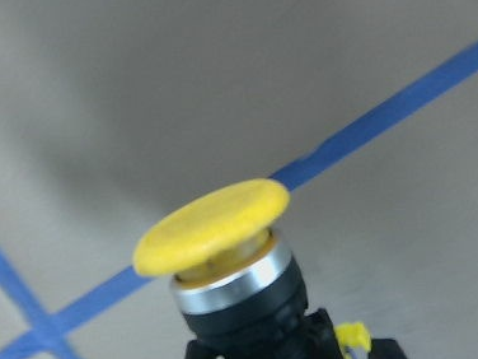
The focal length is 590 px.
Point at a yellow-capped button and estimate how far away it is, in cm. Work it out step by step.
Pixel: (224, 225)
Edges: (136, 270), (289, 193)
Size in pixels = √((289 - 136)² + (270 - 193)²) = 171 px
Physical size ≈ 4.1 cm
Distance = focal length × physical size / size in pixels = 590 × 4.1 / 171 = 14.1 cm
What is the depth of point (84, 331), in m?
0.21
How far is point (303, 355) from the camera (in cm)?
14.3
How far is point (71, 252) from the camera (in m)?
0.20
